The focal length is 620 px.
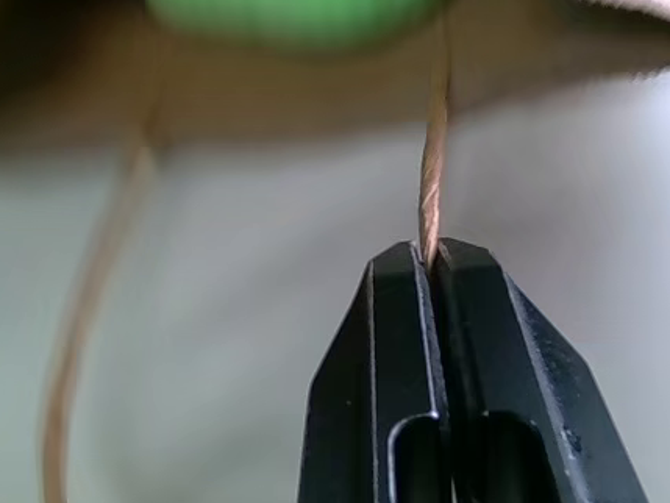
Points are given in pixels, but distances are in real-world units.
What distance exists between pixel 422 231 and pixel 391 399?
41mm

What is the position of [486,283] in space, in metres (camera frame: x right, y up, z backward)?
(0.019, -0.004, -0.076)

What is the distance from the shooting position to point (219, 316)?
116mm

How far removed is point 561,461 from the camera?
0.058 metres

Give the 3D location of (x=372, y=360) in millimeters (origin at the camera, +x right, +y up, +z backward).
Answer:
(4, -12, -70)

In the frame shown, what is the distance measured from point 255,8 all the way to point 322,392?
10.4 cm

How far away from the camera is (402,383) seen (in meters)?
0.067

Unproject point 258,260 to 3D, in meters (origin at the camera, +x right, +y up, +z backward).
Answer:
(-0.015, -0.002, -0.120)

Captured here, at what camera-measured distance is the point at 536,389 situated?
64mm

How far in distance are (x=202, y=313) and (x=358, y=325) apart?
0.050 metres

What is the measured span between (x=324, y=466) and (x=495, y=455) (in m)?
0.017

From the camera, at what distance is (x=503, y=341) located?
0.068 m

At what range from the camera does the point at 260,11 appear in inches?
5.60

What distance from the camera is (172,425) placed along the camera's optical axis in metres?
0.108

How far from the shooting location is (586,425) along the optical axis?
62mm

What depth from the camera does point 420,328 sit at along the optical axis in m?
0.072
